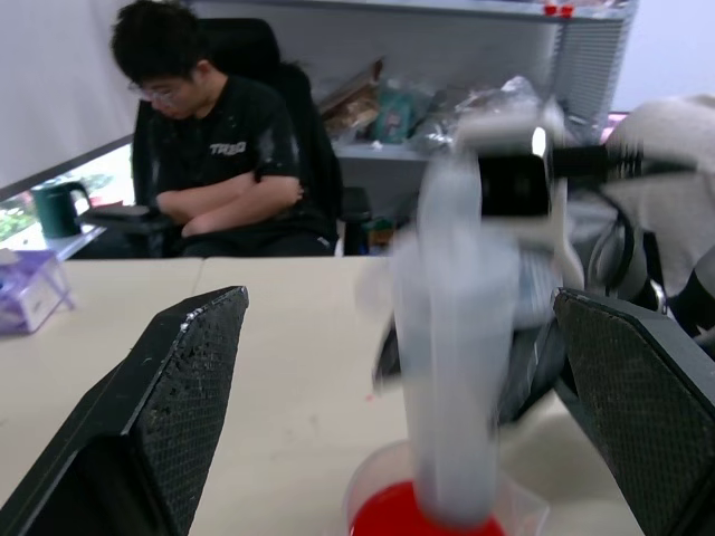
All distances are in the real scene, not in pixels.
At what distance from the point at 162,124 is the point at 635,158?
1.16m

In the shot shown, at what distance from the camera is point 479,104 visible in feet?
4.85

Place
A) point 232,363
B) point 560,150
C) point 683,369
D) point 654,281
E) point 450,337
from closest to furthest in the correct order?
point 683,369
point 232,363
point 450,337
point 560,150
point 654,281

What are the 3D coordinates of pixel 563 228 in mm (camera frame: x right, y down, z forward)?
(96, -20, 202)

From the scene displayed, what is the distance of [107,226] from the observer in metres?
1.02

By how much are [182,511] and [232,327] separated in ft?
0.12

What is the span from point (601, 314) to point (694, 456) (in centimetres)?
3.0

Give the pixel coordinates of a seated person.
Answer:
(220,168)

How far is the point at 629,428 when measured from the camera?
0.242ft

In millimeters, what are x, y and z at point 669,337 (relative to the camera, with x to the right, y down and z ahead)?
(51, 11, 71)

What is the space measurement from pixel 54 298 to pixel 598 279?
1.809 ft

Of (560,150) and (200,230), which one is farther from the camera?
(200,230)

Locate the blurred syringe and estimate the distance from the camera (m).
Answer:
[453,370], 0.134 m

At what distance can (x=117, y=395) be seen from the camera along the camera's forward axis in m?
0.06

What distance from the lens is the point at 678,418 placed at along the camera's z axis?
0.06m

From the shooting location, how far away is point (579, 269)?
213mm

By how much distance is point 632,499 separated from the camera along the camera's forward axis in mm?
73

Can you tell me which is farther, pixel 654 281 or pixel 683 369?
pixel 654 281

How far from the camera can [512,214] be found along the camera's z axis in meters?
0.19
